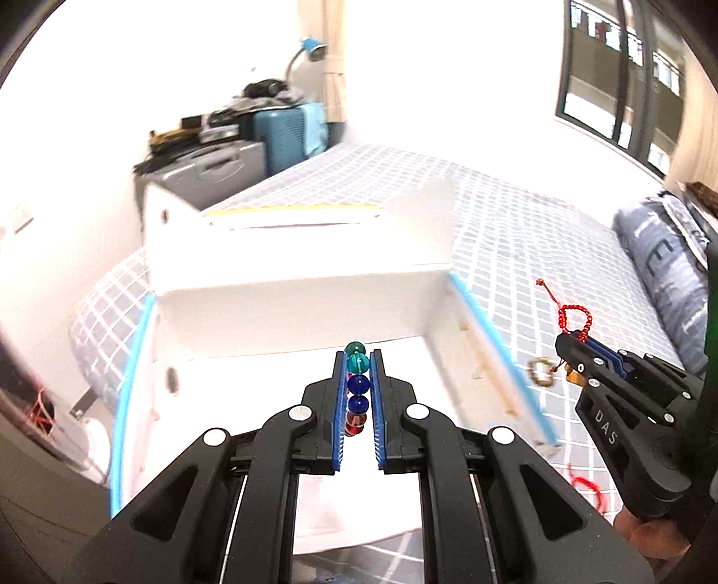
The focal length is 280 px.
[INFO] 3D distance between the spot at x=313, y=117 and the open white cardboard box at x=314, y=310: 1069 mm.
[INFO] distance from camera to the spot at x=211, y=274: 450 mm.
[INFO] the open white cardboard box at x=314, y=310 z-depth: 303 mm.
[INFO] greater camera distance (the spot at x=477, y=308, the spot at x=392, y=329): The spot at x=392, y=329.
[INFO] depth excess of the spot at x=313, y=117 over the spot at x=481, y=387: 752 mm.
